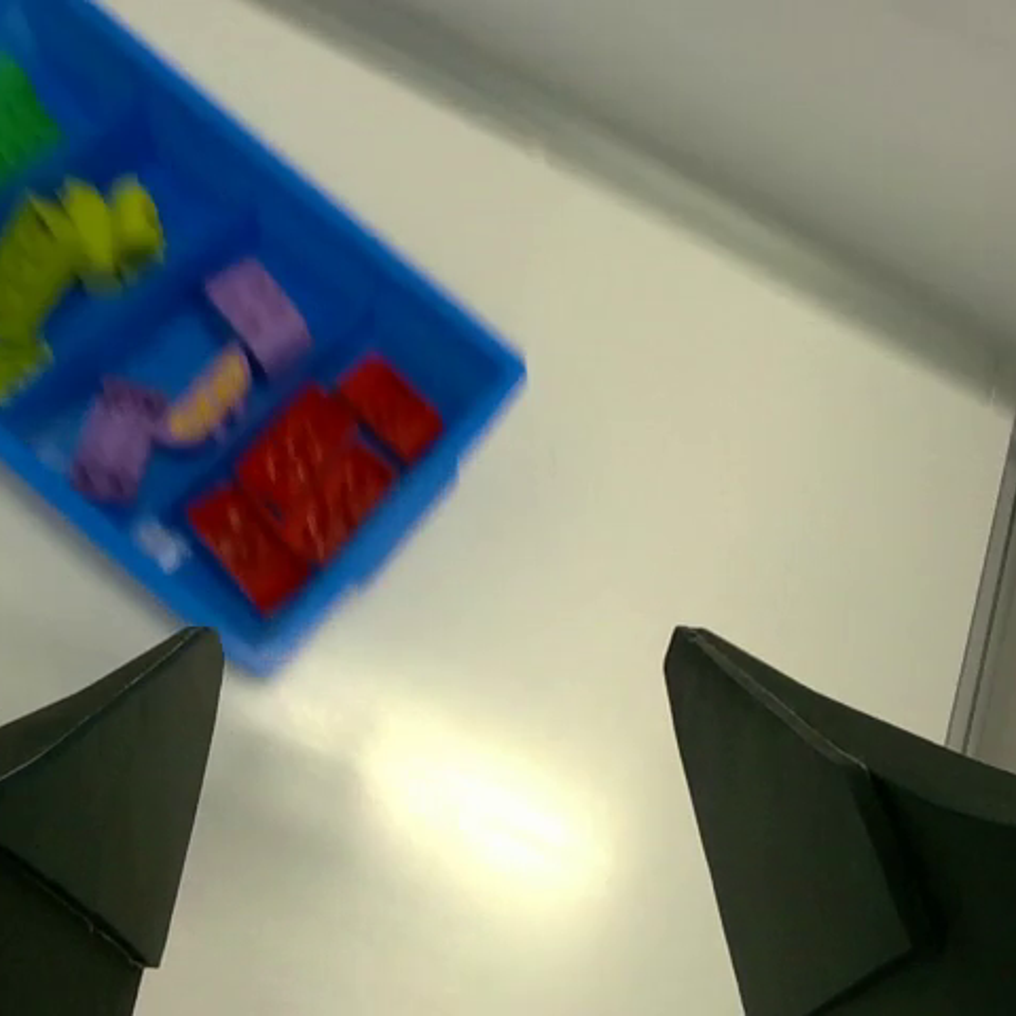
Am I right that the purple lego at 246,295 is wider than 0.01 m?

Yes

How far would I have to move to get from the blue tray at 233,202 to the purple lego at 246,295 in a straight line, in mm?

62

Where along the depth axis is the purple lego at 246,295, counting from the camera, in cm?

42.9

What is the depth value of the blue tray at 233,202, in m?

0.450

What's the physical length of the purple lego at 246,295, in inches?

2.3

